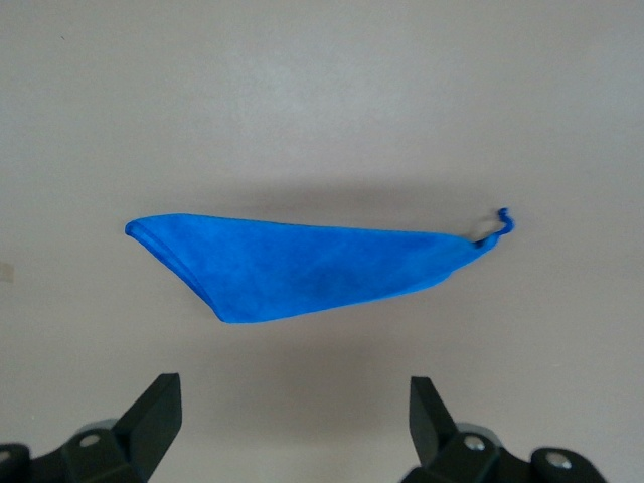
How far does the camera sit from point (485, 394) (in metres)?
0.48

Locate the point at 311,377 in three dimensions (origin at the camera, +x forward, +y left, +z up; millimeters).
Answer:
(470, 16, -163)

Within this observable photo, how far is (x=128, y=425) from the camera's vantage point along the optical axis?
114 mm

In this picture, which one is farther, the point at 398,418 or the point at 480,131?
the point at 398,418

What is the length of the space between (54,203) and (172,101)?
0.17 m

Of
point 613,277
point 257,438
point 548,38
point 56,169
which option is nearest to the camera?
point 548,38

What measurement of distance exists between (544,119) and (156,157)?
0.40 m

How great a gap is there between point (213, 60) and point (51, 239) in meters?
0.26

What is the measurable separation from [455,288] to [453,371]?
108 mm

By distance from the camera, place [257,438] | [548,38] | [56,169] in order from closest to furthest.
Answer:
[548,38] → [56,169] → [257,438]

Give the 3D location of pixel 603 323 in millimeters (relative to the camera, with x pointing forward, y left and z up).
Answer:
(454, -328, -95)

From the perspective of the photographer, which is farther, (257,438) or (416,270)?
(257,438)

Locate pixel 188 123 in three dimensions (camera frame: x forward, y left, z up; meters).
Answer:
(0.393, 0.138, 0.121)

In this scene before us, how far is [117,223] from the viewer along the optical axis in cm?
42.0

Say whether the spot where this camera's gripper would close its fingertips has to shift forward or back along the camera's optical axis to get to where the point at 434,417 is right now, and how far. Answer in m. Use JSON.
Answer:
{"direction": "back", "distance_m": 0.046}

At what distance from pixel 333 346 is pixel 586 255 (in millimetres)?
304

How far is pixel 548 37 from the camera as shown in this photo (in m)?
0.38

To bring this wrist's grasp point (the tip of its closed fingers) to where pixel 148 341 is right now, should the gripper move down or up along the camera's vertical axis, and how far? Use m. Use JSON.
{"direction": "down", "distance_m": 0.056}

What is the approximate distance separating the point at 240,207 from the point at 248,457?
32.4cm

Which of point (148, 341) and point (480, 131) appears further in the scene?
point (148, 341)

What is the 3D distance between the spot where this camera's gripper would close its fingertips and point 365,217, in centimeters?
27.6

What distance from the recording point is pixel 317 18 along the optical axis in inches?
14.55

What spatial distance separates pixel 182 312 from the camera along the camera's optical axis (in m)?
0.45

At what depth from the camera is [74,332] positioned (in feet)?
1.48

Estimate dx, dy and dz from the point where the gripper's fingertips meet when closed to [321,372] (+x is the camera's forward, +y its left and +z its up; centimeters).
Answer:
(30.4, -0.7, -9.6)

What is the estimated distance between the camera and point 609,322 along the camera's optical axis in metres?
0.45

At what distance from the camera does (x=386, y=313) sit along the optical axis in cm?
44.9
